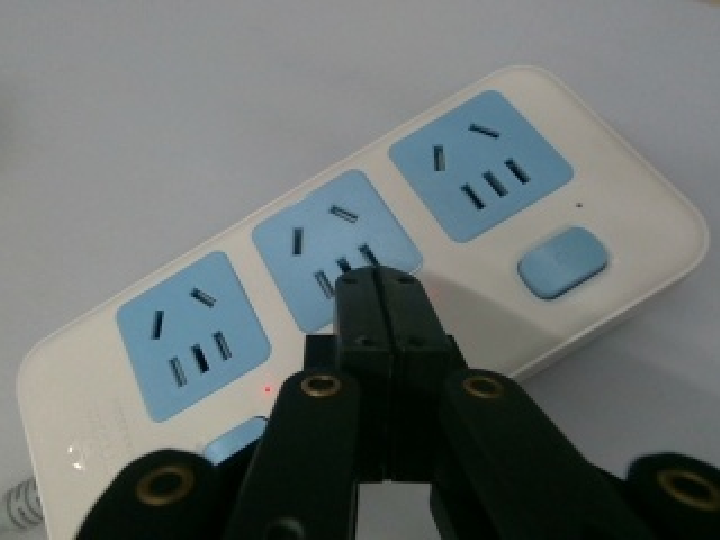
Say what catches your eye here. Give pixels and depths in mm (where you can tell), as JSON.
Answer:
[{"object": "small red light", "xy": [266, 388]}, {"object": "light-blue rounded button", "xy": [563, 262], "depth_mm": 112}]

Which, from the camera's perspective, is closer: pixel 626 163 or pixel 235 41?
pixel 626 163

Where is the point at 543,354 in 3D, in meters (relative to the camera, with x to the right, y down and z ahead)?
(0.039, 0.018, 0.107)

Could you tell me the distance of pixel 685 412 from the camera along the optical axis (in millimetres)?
124

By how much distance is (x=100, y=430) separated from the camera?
0.11m

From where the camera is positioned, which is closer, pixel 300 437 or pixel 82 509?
pixel 300 437

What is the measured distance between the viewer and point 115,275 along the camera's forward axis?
0.16m

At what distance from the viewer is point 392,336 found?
0.254ft

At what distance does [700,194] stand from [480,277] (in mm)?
77

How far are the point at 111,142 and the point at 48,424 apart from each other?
0.12m

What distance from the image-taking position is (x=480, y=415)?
0.06 m

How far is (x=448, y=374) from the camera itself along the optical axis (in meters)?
0.07

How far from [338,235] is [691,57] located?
0.13 metres

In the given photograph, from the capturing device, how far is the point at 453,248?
0.384 feet

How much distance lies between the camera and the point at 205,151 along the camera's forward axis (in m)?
0.18

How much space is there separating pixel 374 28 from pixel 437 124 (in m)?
0.08

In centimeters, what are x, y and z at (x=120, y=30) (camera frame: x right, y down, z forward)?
(-10.7, -10.7, 20.9)
